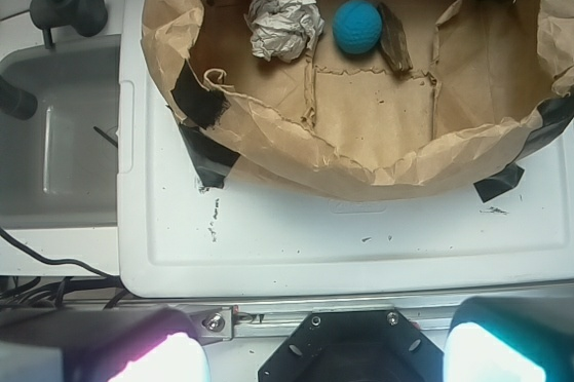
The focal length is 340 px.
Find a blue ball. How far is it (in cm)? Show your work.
Location: (356, 28)
Edges: (357, 0), (357, 54)
Apparent size = 54 - 0 = 54 px
Real size ≈ 4.2 cm
Depth = focal length · real size / apparent size = 340 · 4.2 / 54 = 26.4 cm
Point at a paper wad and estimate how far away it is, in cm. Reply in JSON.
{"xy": [282, 20], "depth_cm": 25.8}
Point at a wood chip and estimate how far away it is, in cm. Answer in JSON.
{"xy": [393, 45], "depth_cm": 27.9}
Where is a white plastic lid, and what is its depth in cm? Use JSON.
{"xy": [360, 237], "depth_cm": 28.9}
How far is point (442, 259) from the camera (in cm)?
28.6
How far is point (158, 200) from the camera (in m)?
0.30
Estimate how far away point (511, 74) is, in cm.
27.8
